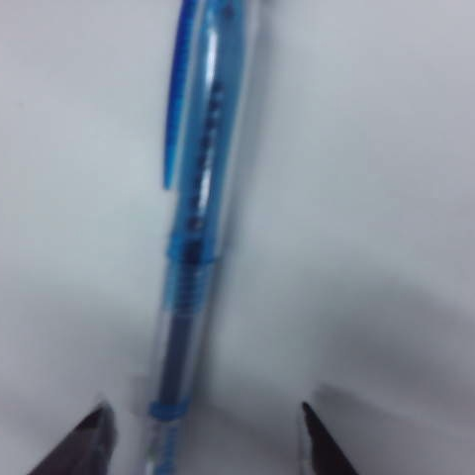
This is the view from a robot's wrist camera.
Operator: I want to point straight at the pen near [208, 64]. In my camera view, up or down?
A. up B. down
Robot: A
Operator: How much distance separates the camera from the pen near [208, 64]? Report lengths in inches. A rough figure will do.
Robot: 3 inches
